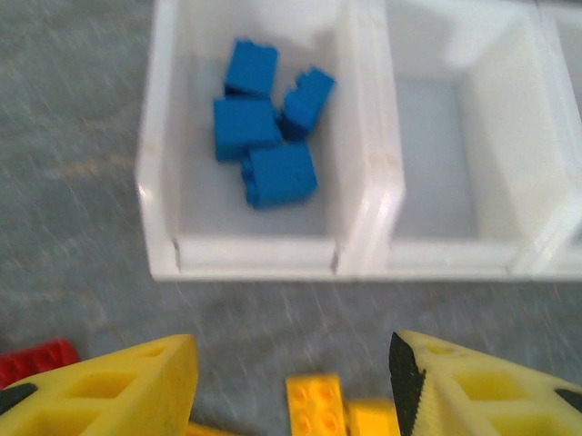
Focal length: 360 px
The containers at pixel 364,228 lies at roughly 19.6 centimeters from the camera.
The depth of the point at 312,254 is 20.7 centimeters.
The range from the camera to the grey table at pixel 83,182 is 23.4 centimeters.
